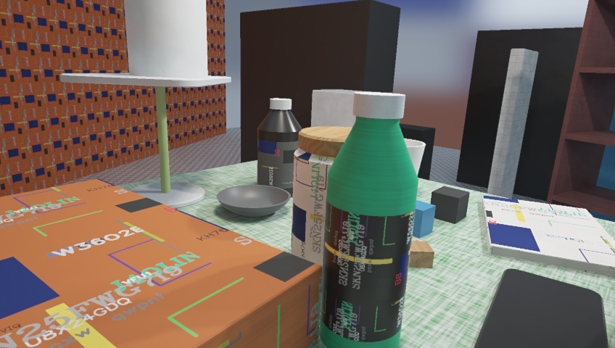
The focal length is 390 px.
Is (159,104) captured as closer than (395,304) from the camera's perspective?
No

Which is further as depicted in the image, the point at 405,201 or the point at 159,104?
the point at 159,104

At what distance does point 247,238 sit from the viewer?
28.8 centimetres

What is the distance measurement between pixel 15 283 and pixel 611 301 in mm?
434

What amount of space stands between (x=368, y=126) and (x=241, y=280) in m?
0.12

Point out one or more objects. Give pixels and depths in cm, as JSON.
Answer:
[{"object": "mug", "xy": [167, 38], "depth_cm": 42.5}, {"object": "bowl", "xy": [253, 199], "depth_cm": 52.7}, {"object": "bottle", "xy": [368, 229], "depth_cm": 22.4}, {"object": "book", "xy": [547, 235], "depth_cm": 43.1}]

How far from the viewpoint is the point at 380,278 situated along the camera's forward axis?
23.2cm

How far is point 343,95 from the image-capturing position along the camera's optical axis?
1557mm

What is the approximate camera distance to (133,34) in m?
0.43

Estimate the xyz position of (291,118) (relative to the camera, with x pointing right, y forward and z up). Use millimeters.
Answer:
(-22, 542, 77)

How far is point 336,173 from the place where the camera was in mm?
232

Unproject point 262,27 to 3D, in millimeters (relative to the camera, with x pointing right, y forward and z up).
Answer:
(-245, 2144, 807)

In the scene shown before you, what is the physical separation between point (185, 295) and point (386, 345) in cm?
12.9

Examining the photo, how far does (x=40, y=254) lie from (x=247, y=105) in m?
2.15

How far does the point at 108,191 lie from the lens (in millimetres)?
381

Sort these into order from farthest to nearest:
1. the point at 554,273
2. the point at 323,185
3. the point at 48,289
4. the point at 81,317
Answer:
the point at 554,273 → the point at 323,185 → the point at 48,289 → the point at 81,317

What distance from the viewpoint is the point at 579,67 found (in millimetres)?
1313

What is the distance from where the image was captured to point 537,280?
0.34m
